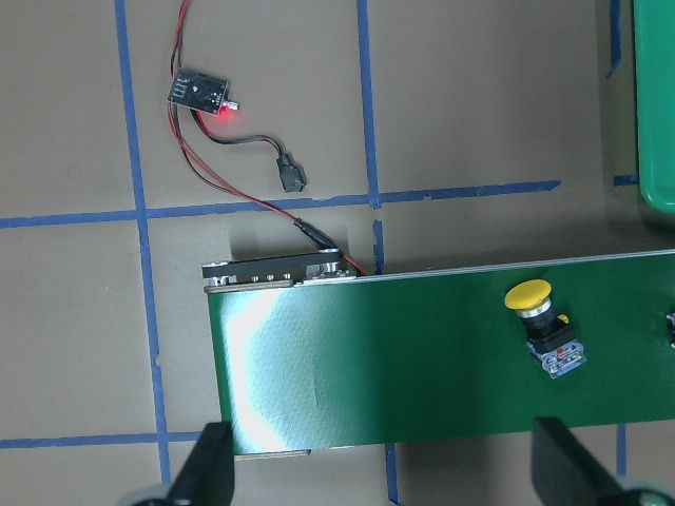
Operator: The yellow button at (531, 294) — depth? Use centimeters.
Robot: 41.6
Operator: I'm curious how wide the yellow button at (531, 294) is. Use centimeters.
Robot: 2.3
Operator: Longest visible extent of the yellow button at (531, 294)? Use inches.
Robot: 1.6
